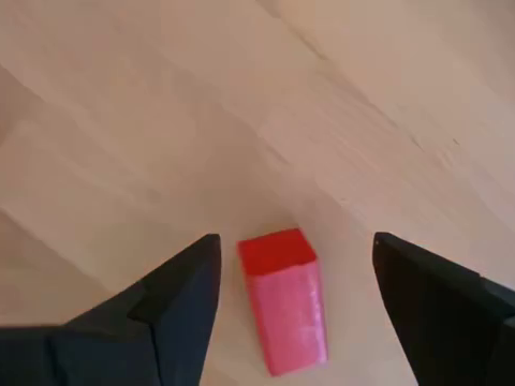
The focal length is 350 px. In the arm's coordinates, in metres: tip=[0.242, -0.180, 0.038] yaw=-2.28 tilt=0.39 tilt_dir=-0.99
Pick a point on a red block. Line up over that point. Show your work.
Red block: pixel (277, 255)
Spot straight below the gripper: (279, 235)
Gap right in the image ≈ -0.002 m
Gap up in the image ≈ -0.007 m
Image right, in the arm's axes = (cos(yaw), sin(yaw)) = (cos(-2.28), sin(-2.28)) = (-0.651, -0.759)
Image up, in the arm's axes = (-sin(yaw), cos(yaw)) = (0.759, -0.651)
Move = gap right × image right + gap up × image up = -0.002 × (-0.651, -0.759) + (-0.007) × (0.759, -0.651) = (-0.004, 0.006) m
Goal = tip + move = (0.242, -0.180) + (-0.004, 0.006) = (0.238, -0.174) m
Distance to move = √((-0.004)² + 0.006²) = 0.007 m
Lined up to begin with (within 0.02 m)? 0.007 < 0.02, so yes
